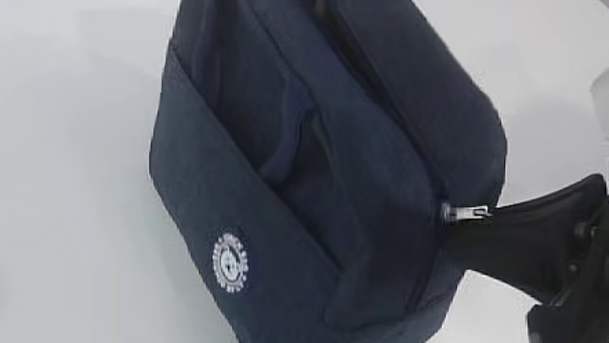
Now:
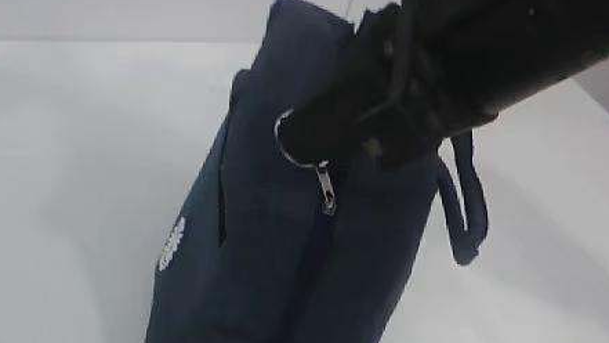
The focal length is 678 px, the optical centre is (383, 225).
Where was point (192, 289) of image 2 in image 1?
moved
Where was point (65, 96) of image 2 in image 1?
[31, 57]
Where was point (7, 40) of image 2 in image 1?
out of view
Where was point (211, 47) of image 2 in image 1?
out of view
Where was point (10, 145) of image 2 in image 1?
out of view
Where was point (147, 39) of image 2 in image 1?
out of view
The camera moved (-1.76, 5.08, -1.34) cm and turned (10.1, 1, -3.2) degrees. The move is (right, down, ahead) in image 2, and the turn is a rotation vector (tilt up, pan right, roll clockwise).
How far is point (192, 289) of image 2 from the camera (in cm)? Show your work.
Match in image 1: it moved, so can't triangulate
Depth ~ 34.7 cm
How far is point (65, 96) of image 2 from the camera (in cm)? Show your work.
Match in image 1: (31, 57)
Lens distortion: small
Without the rotation = (31, 57) rotated by (-10.1, -1, 3.2) degrees = (33, 160)
Parallax in y = 160 - 96 = 64 px
Pixels from centre = 160 - 225 = -65 px
Depth = (focal length * move down - pixels from centre * move ahead) / parallax = (678 * 5.08 - (-65) * (-1.34)) / 64 = (3444.24 - 87.1) / 64 = 3357.14 / 64 = 52.5 cm
